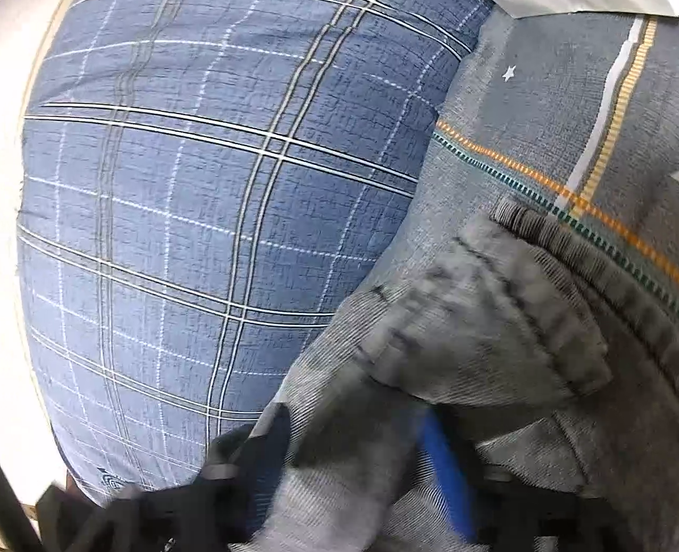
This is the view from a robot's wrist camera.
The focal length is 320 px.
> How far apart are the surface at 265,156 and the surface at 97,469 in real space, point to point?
64.0 cm
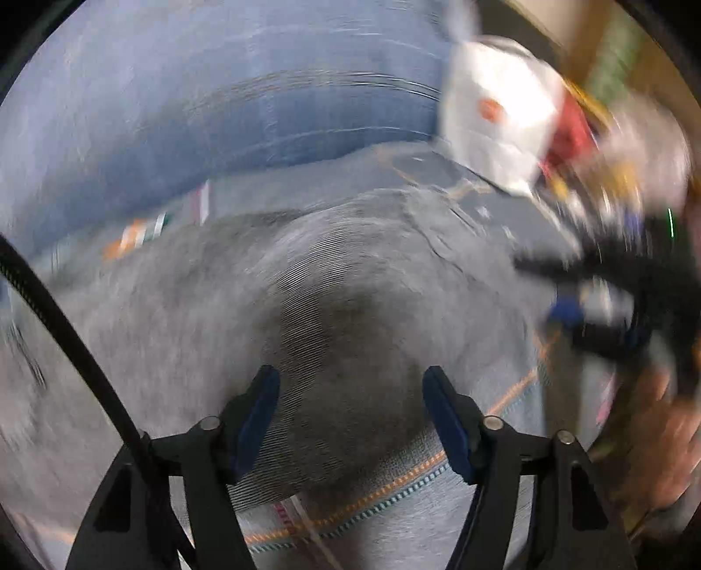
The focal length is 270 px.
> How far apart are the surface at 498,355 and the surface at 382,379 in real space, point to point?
9.5 cm
